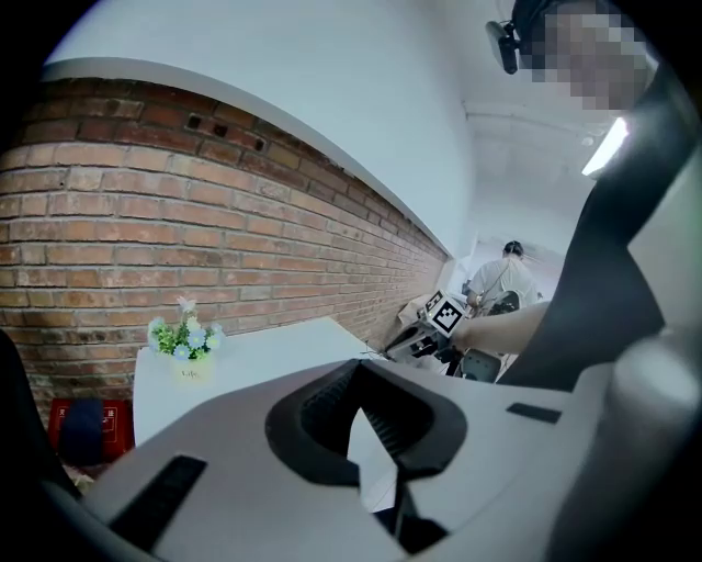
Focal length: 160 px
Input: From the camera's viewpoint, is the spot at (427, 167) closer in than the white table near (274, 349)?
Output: No
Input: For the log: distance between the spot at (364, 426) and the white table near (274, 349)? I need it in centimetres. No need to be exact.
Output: 38 centimetres
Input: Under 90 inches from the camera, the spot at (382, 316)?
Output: Yes
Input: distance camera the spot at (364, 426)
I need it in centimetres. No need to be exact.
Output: 36 centimetres
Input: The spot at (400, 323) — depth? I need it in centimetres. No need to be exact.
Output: 197 centimetres
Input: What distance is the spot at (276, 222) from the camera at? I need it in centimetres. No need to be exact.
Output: 51 centimetres
